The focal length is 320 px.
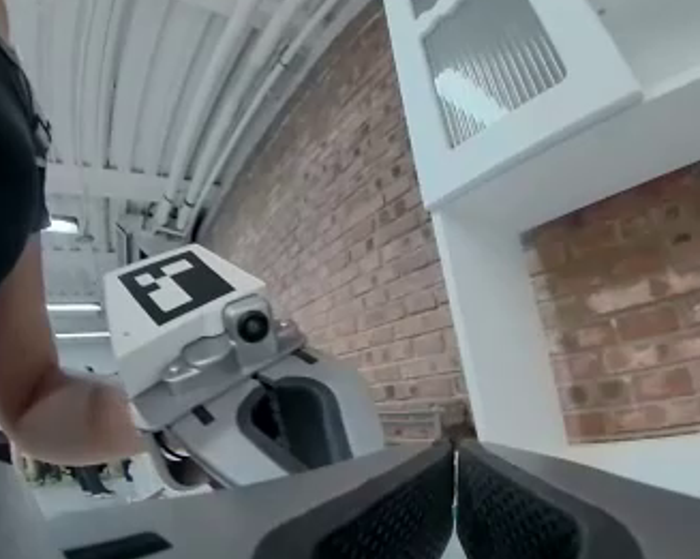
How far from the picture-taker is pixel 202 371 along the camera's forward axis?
168 millimetres

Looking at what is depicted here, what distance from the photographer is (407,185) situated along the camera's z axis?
3.035 ft

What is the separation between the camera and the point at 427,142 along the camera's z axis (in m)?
0.434

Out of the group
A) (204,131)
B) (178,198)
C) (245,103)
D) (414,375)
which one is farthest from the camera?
(178,198)

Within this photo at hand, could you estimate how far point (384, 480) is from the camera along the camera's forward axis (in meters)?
0.075

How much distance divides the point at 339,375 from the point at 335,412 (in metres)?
0.025

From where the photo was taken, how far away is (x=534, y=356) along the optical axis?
469 mm

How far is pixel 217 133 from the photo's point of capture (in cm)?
210.8

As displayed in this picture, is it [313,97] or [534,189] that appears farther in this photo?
[313,97]

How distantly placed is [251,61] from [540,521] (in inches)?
79.01

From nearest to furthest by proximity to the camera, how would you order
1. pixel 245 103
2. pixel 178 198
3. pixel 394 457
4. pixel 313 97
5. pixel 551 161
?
pixel 394 457, pixel 551 161, pixel 313 97, pixel 245 103, pixel 178 198

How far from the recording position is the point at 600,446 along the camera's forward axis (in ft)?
1.303

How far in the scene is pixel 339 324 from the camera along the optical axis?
120.3 cm

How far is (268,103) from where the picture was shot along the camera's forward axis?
187.6 cm

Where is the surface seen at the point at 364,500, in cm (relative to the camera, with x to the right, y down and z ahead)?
(0.1, 4.9, 6.6)

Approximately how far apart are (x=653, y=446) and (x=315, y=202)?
4.434ft

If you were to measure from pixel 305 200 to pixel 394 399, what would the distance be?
0.935m

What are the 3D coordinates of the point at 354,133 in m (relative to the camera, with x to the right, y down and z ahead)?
(-0.004, -0.541, 1.177)

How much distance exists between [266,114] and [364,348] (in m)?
1.616

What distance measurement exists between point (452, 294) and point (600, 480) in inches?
14.20

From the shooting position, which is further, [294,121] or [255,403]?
[294,121]

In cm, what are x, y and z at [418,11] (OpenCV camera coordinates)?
(8.7, -47.6, 47.4)

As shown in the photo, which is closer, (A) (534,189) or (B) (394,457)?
(B) (394,457)
